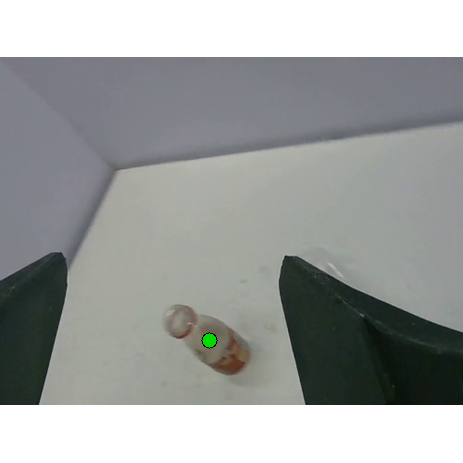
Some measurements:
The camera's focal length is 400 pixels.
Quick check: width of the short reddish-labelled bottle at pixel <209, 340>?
about 5.3 cm

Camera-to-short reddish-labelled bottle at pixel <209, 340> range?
about 49.9 cm

